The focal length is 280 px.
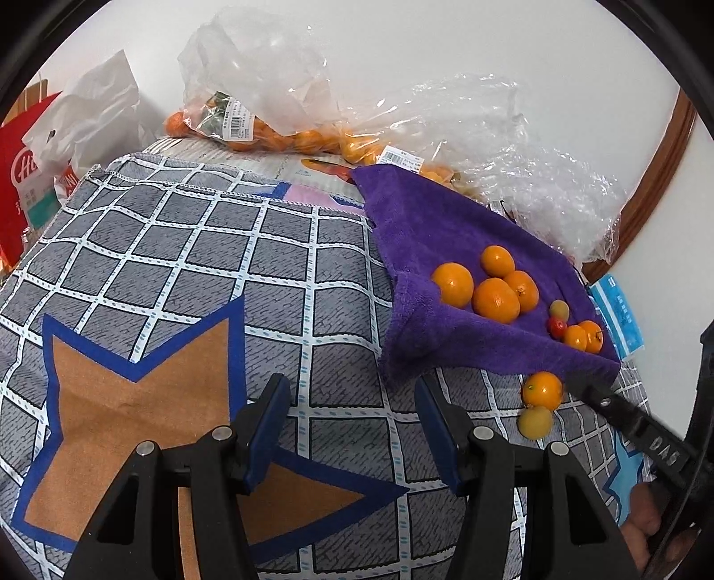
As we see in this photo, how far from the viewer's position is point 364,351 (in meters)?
0.144

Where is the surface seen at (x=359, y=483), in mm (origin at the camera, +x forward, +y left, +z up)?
(100, -3, -74)

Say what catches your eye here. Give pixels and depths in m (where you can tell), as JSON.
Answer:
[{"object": "blue packet", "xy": [620, 312]}, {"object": "yellow fruit", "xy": [534, 423], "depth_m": 0.142}, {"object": "purple towel", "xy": [451, 232], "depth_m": 0.281}]

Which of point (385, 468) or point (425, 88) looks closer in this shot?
point (385, 468)

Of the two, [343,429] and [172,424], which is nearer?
[172,424]

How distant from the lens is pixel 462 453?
2.65 inches

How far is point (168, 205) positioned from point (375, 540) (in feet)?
0.811

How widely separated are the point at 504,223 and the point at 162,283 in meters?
0.369

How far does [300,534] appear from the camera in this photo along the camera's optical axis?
0.080m

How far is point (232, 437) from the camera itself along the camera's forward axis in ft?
0.231

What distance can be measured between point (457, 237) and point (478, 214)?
0.197 feet

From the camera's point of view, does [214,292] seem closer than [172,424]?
No

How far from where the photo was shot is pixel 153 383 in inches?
3.75

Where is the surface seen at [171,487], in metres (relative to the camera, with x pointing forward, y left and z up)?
(0.056, 0.055, -0.054)

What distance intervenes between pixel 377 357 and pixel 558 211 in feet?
1.247

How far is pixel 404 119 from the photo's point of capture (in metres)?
0.297

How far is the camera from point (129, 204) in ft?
0.486

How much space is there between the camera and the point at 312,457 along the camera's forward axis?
103 mm
